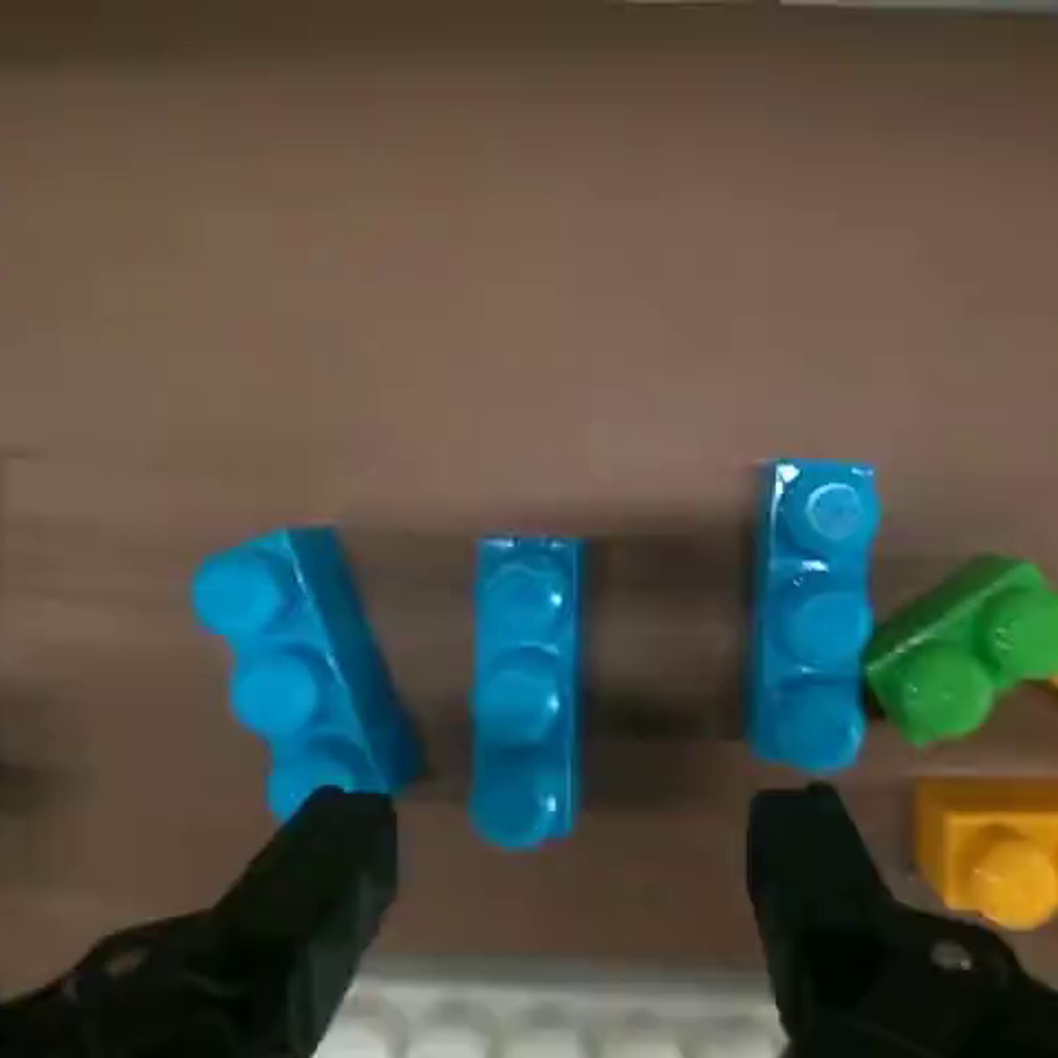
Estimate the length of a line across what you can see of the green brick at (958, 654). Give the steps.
Physical size ~ 6.2 cm
Opposite edges: (880, 707), (1054, 590)
Apparent size = sqrt((1054 - 880)**2 + (707 - 590)**2) = 210 px
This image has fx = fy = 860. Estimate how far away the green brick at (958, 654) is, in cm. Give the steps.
Depth = focal length * physical size / apparent size = 860 * 6.2 / 210 = 25.4 cm
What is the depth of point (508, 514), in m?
0.31
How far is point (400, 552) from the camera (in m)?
0.31
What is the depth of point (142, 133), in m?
0.31
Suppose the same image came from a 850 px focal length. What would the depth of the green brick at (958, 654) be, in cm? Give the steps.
Depth = focal length * physical size / apparent size = 850 * 6.2 / 210 = 25.1 cm
